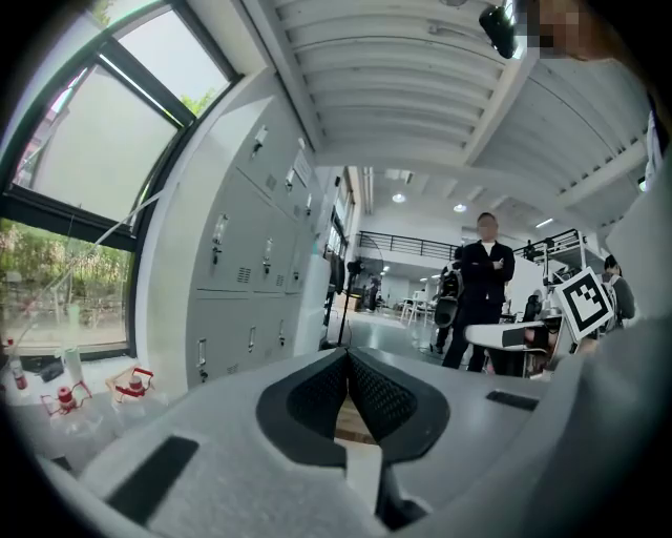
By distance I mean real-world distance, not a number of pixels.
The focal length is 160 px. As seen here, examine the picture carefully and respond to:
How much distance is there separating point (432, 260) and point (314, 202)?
5.952m

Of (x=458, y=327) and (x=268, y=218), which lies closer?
(x=268, y=218)

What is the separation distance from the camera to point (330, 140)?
69.59 inches

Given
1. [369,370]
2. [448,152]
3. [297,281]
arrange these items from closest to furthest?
[369,370], [297,281], [448,152]

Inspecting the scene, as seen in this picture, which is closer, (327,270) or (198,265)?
(198,265)

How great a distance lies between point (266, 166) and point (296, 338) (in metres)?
1.184

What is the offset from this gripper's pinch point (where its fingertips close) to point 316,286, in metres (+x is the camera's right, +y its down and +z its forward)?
(-0.224, 0.093, 1.254)

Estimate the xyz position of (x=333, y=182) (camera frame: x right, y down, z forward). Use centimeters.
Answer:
(-14.8, -161.3, 270.7)

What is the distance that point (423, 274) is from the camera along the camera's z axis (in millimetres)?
5735

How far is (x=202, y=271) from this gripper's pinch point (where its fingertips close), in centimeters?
54.9

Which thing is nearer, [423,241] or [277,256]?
[277,256]

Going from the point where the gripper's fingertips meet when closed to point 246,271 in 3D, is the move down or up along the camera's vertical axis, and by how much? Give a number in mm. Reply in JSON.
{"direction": "up", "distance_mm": 45}

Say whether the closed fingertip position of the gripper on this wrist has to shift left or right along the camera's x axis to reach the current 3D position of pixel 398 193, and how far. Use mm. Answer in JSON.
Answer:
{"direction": "right", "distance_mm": 2177}

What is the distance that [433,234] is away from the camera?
19.009ft

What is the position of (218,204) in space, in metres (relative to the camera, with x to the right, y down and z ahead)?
(-0.408, -0.218, 0.431)

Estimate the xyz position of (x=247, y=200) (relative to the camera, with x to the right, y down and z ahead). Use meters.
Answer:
(-0.374, -0.276, 0.547)

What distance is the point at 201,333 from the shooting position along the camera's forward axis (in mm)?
416

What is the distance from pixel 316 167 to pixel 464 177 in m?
1.933

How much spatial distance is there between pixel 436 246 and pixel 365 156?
5422 millimetres

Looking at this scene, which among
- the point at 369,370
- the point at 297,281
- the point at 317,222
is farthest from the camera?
the point at 317,222

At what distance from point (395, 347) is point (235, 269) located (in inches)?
96.53

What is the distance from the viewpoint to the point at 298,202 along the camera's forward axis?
3.068ft

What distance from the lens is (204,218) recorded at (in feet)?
1.317

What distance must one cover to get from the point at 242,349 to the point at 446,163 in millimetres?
2478

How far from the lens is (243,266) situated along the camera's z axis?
1.946 ft

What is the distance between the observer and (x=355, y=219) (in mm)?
6051

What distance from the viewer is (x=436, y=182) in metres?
4.688
